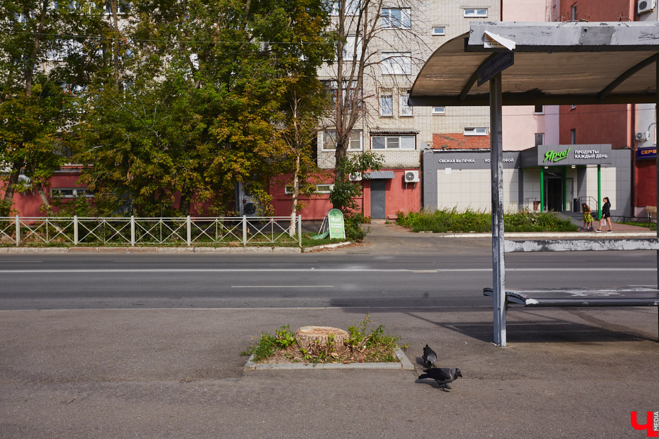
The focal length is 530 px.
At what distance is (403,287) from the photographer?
10.7m

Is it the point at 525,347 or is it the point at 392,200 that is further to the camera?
the point at 392,200

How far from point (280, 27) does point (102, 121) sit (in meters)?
8.08

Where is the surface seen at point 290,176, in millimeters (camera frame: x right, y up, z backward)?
(-1906, 2110, -25985)

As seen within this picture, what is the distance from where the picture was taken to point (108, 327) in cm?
704

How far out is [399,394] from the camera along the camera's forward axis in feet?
14.7

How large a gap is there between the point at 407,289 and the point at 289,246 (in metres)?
10.0

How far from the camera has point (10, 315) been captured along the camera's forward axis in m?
7.92

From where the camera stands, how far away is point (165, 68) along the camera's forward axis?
2264cm

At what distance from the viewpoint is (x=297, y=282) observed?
1151 centimetres

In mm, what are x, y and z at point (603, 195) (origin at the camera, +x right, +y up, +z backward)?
(17105, 1519, -33137)

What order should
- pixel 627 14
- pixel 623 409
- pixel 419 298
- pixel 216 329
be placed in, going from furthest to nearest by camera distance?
1. pixel 627 14
2. pixel 419 298
3. pixel 216 329
4. pixel 623 409

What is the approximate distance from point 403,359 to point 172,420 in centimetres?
240

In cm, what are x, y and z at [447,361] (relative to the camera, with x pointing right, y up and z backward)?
(121, -146, -544)

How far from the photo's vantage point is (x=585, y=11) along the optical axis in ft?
117

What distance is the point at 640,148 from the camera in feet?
105

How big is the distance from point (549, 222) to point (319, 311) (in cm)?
2097

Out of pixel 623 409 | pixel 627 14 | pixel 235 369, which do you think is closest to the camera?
pixel 623 409

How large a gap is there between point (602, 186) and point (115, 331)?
3303 centimetres

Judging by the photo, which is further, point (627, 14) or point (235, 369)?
point (627, 14)

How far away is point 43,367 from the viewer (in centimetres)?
534

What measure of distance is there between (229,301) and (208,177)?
488 inches

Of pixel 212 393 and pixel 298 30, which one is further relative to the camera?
pixel 298 30
